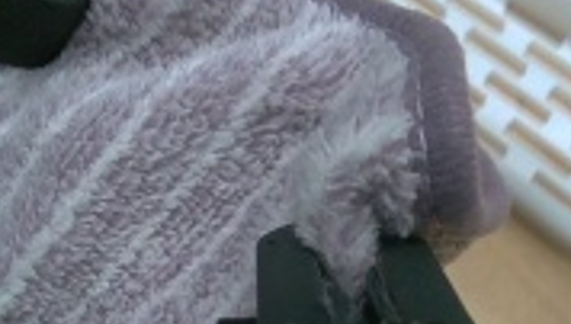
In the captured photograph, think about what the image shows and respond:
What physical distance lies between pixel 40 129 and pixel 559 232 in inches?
4.98

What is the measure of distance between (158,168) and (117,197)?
0.035ft

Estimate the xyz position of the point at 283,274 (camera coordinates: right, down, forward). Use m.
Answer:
(0.000, 0.015, 0.090)

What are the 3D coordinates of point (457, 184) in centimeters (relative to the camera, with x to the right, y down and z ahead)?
(2.4, 0.3, 9.9)

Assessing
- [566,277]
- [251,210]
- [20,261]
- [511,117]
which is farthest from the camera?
[511,117]

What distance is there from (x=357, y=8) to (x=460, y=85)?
25 mm

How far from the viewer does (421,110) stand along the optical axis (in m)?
0.104

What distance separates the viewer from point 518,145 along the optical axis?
194mm

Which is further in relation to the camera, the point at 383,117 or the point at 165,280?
the point at 165,280

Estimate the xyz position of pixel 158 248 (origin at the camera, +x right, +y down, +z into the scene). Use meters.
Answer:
(-0.024, 0.016, 0.129)

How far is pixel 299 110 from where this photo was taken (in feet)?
0.396

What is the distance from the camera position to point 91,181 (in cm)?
13.6

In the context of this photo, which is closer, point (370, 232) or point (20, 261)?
point (370, 232)

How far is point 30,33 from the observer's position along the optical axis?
132mm

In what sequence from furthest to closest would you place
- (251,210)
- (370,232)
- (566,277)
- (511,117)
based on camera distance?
(511,117) > (566,277) > (251,210) > (370,232)

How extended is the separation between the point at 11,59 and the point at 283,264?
8.0 centimetres

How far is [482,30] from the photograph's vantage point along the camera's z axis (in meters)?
0.221

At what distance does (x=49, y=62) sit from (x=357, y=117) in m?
0.070

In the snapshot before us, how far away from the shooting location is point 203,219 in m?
0.126

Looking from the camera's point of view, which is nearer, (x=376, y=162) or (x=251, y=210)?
(x=376, y=162)

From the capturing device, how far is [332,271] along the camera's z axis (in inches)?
3.75

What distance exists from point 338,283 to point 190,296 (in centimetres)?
3.8

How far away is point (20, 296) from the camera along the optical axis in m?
0.140
